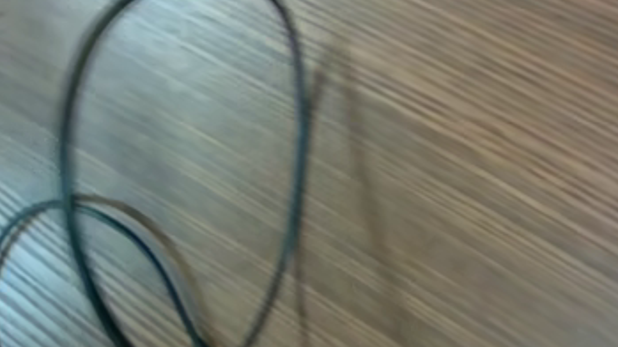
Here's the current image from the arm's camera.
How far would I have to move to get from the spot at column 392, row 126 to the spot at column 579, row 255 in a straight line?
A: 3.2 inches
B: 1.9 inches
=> A
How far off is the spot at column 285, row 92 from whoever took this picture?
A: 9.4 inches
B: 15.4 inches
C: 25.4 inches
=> A
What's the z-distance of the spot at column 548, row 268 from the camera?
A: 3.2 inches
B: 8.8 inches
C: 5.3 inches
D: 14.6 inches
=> B
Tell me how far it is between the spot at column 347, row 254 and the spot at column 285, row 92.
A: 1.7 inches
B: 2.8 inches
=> B
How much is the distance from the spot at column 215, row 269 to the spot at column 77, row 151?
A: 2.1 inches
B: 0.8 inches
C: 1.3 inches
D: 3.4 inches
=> D
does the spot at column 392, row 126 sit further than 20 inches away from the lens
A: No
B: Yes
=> A
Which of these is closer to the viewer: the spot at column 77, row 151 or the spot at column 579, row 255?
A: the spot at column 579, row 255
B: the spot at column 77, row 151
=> A
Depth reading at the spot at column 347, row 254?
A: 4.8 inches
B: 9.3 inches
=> B
